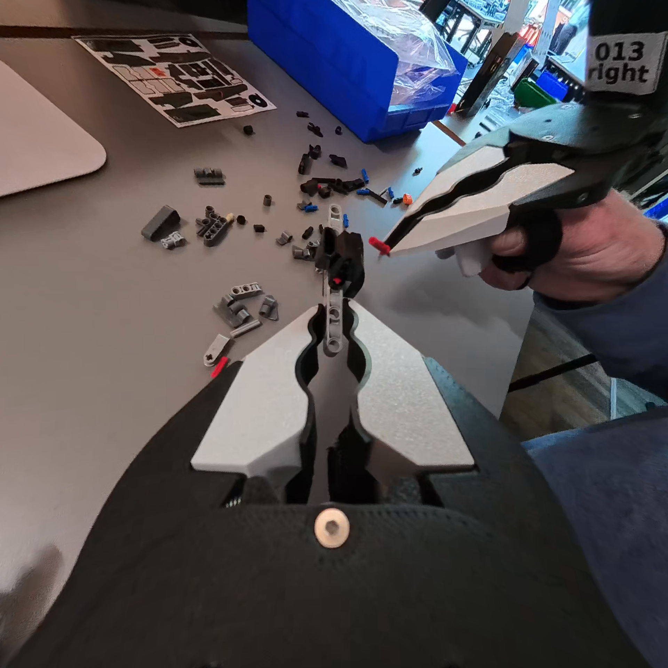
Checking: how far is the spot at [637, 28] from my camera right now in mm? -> 138 millimetres
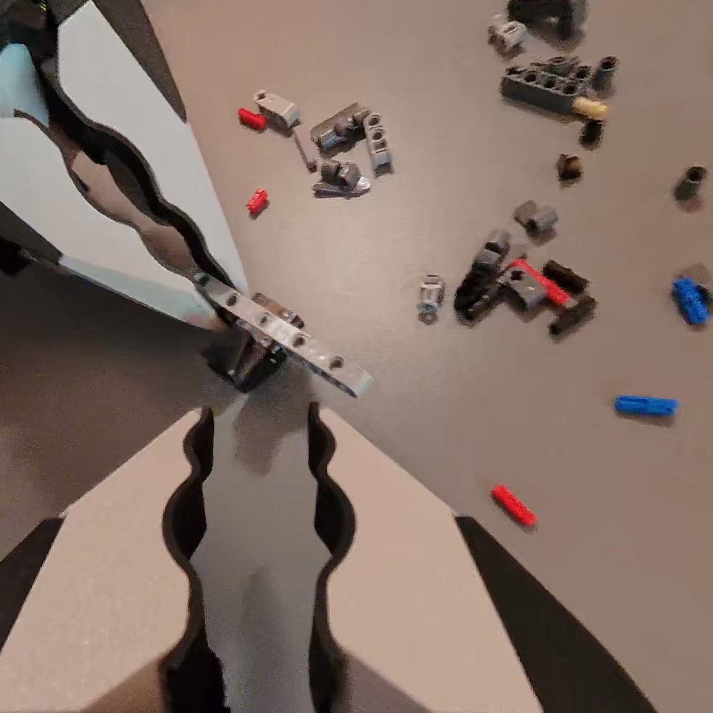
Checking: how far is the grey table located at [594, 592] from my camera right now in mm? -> 165 millimetres
